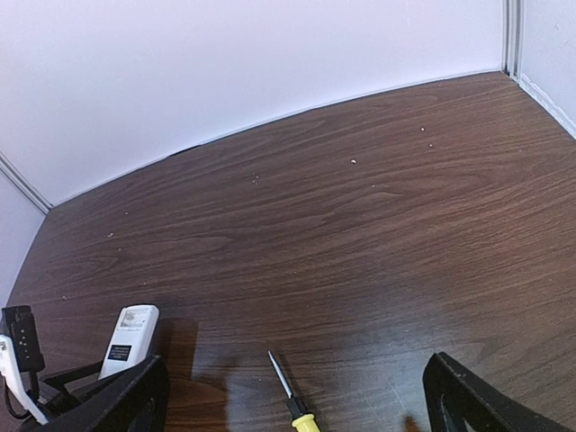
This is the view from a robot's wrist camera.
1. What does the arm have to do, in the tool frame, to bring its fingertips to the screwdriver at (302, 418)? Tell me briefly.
Shift 0.006 m right, 0.139 m down and 0.058 m forward.
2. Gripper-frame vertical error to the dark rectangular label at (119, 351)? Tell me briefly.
Go 0.139 m down.
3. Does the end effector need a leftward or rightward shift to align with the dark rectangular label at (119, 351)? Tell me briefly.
Left, no doubt.
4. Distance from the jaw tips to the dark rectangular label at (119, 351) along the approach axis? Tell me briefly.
0.111 m more.
